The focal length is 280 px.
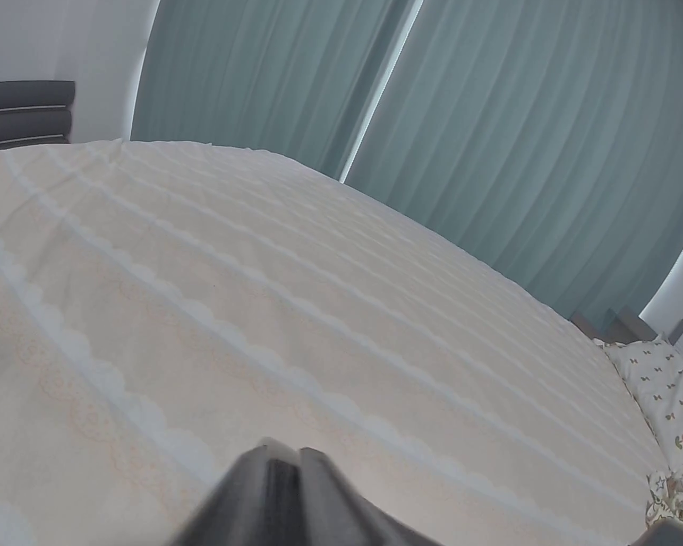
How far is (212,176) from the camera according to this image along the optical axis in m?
0.45

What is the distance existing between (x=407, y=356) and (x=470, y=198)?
4.042ft

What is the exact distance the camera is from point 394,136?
4.089 ft

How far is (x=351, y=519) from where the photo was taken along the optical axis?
0.170 ft

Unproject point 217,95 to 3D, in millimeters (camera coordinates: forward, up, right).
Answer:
(1342, 1039, -650)

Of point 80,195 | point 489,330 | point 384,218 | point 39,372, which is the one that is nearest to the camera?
point 39,372

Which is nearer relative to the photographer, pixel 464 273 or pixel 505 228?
pixel 464 273

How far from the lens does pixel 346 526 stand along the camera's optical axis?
4.9 cm

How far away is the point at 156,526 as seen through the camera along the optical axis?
5.9 centimetres

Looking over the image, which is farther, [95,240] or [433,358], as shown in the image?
[433,358]

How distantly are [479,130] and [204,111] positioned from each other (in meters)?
1.44

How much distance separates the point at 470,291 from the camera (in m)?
0.54

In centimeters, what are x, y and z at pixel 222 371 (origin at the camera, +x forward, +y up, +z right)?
(13.6, -5.4, -6.5)

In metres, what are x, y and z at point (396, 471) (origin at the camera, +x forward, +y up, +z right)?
(0.132, -0.109, 0.036)

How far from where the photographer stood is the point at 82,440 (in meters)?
0.07

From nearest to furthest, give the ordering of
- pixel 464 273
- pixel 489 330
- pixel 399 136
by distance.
pixel 489 330 < pixel 464 273 < pixel 399 136

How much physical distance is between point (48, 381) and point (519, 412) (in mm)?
379

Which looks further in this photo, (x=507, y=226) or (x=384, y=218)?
(x=507, y=226)

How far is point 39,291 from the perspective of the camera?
0.11 metres

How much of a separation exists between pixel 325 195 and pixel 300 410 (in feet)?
2.03

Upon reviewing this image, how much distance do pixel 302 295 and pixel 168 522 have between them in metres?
0.20

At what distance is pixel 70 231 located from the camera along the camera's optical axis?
16.5 centimetres

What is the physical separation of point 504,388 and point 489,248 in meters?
1.19
